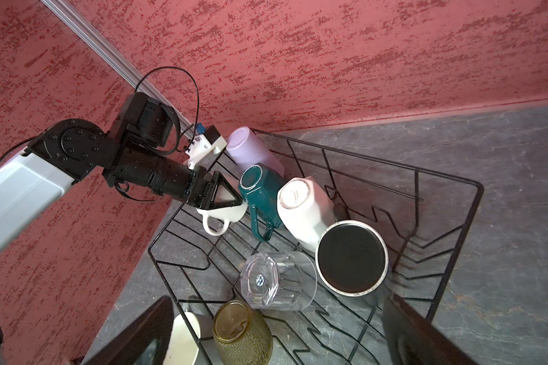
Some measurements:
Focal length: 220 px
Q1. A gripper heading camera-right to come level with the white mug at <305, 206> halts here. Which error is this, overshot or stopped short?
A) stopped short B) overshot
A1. A) stopped short

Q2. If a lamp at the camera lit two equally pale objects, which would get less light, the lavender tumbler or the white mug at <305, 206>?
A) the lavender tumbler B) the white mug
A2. A) the lavender tumbler

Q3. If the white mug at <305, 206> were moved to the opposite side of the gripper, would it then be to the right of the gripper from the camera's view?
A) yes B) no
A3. B) no

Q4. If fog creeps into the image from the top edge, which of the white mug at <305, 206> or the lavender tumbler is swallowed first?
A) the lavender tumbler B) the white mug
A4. A) the lavender tumbler

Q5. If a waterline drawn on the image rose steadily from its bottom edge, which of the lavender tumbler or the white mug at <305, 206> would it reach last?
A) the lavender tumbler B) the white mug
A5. A) the lavender tumbler

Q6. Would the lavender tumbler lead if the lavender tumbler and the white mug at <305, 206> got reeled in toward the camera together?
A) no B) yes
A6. A) no

